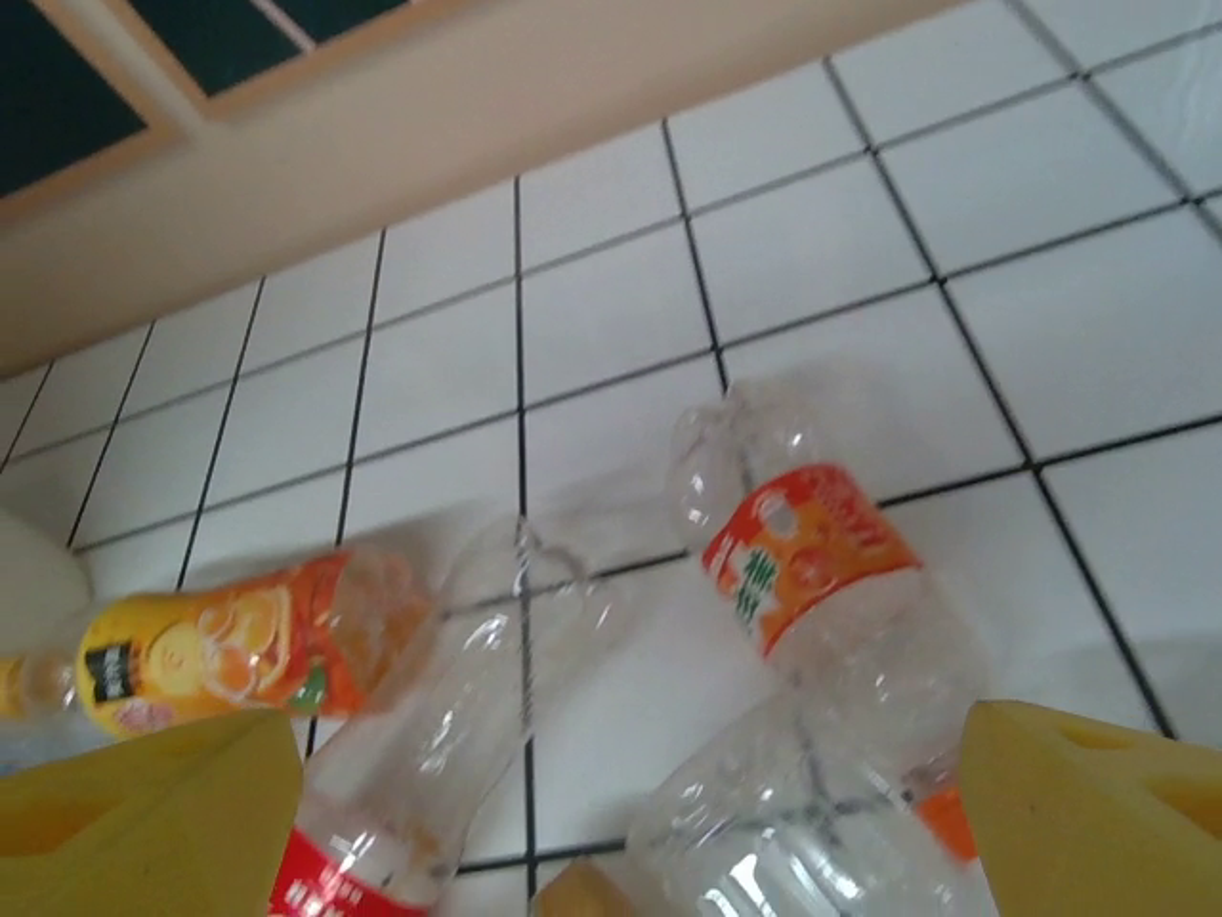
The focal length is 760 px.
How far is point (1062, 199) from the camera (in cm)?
32.6
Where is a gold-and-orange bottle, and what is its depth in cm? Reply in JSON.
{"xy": [302, 639], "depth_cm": 26.6}
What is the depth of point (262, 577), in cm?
28.8
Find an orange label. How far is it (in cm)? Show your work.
Position in the image: (808, 535)
Endpoints: (726, 593), (873, 507)
Size in the image = √((873 - 726)² + (593 - 507)²) = 170 px
Real size ≈ 5.3 cm
Depth = focal length · real size / size in the image = 760 · 5.3 / 170 = 23.7 cm
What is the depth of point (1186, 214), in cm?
30.0
